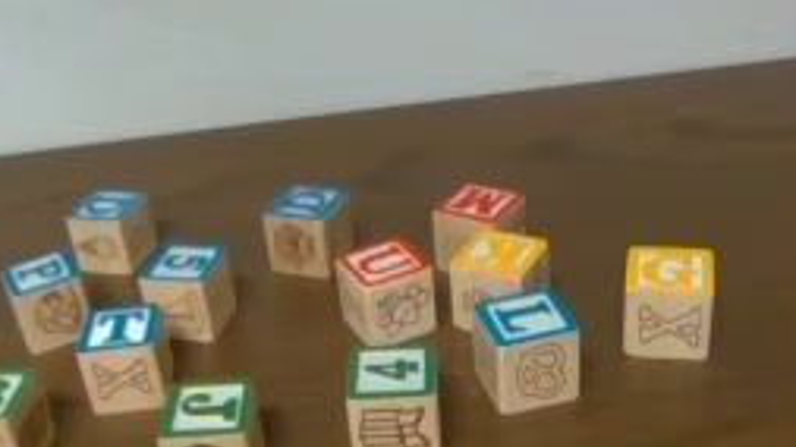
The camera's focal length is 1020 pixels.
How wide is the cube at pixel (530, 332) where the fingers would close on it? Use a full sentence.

The breadth of the cube at pixel (530, 332) is about 37 mm.

